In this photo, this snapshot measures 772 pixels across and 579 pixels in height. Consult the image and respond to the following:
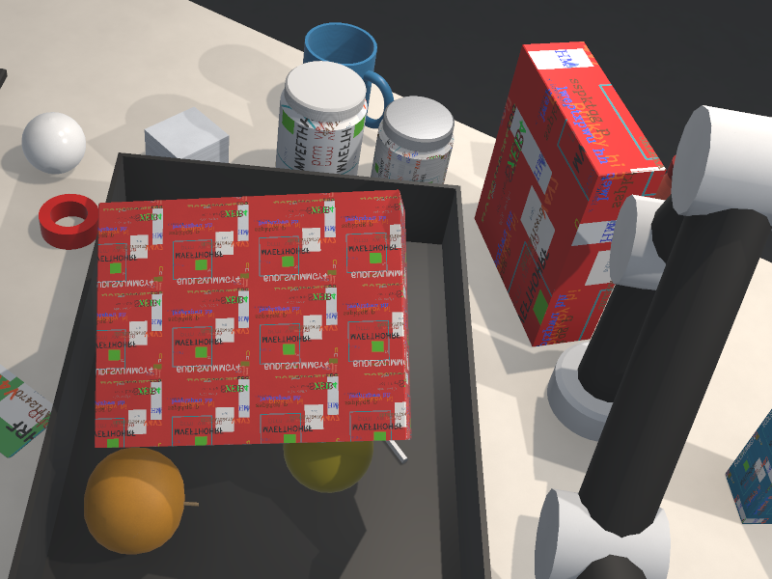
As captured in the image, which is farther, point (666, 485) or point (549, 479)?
point (549, 479)

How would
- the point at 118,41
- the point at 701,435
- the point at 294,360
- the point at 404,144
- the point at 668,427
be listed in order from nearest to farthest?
the point at 668,427, the point at 294,360, the point at 701,435, the point at 404,144, the point at 118,41

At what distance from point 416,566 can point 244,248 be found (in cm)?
26.2

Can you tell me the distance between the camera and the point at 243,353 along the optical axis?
26.27 inches

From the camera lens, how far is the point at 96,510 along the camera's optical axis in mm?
672

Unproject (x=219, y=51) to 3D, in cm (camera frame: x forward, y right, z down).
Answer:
(111.8, -18.2, -26.1)

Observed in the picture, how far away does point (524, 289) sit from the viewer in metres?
0.896

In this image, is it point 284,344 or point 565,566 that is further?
point 284,344

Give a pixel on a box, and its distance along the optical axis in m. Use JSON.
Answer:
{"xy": [561, 189], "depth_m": 0.806}

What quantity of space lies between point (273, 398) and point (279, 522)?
5.17 inches

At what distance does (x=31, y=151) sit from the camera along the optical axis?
922mm

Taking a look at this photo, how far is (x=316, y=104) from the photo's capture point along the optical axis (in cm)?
87.9

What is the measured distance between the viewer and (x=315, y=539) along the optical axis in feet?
2.431

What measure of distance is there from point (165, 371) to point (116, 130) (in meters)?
0.418

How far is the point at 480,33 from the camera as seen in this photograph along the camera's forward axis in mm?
2532

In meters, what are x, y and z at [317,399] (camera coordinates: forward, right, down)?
(0.659, -0.044, 0.071)

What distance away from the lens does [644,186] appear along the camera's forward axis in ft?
2.521

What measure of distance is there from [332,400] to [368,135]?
461 mm
